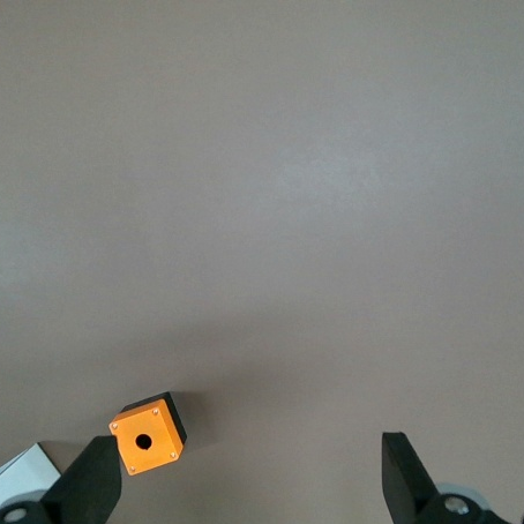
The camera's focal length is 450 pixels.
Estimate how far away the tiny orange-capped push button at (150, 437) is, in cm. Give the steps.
Physical span ≈ 8.8 cm
Endpoints: (136, 403), (161, 464)
Span in pixels = √((161 - 136)² + (464 - 403)²) = 66 px
Distance from the camera = focal length · physical span / span in pixels = 450 · 8.8 / 66 = 60.0 cm
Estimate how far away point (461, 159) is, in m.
0.62
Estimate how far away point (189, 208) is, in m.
0.62
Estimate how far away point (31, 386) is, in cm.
64.4
